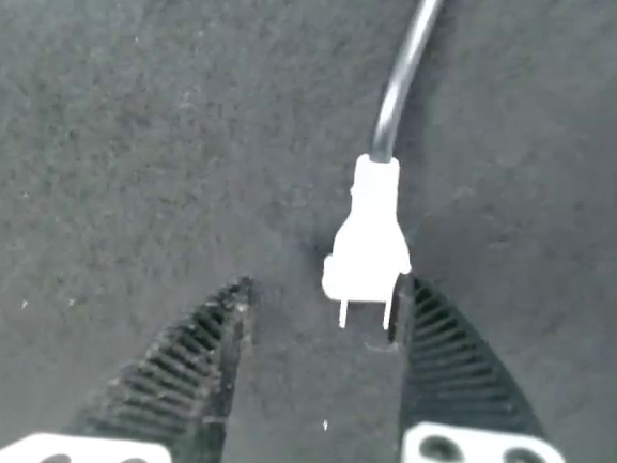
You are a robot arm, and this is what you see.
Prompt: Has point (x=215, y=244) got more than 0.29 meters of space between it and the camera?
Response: Nope.

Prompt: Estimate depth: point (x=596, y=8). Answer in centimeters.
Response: Depth: 10.6 centimeters.

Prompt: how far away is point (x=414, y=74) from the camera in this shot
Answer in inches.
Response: Roughly 4.5 inches from the viewpoint.

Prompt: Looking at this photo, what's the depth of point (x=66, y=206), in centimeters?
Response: 13.3 centimeters from the camera.

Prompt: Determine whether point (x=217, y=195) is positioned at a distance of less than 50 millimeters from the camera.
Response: Nope.

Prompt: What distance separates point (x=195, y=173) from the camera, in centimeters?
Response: The depth is 12.7 centimeters.

